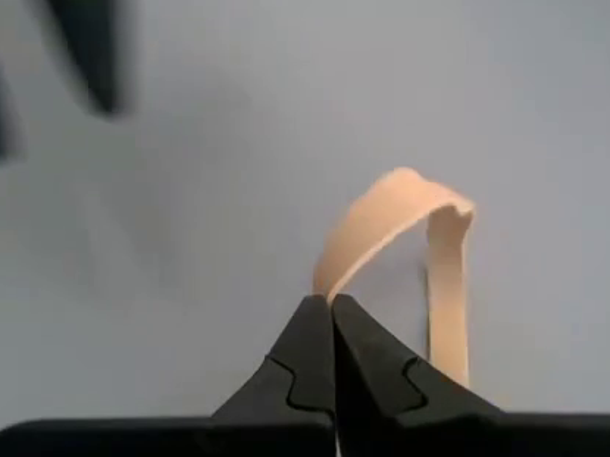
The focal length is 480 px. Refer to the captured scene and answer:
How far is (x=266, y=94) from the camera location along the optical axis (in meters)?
0.240

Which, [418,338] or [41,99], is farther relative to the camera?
[41,99]

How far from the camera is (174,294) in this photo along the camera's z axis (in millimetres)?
221

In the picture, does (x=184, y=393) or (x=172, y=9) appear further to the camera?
(x=172, y=9)

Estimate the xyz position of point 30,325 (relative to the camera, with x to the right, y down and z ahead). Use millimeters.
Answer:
(-131, 46, 222)

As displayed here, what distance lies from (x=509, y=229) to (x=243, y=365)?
0.442ft

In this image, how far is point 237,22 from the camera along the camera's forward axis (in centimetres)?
24.9

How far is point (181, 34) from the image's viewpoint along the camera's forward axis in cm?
24.9

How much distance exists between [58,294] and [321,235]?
0.423ft

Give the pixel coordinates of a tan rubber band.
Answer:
(409, 250)

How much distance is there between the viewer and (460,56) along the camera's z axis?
23.9 cm

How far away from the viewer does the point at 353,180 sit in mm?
229

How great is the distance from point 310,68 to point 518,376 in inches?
6.77

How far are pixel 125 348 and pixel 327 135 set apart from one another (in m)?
0.138

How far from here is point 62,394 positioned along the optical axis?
0.704 ft

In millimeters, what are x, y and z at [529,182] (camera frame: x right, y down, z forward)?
(103, -21, 224)

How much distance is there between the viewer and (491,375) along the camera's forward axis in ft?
0.683

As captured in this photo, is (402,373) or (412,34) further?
(412,34)
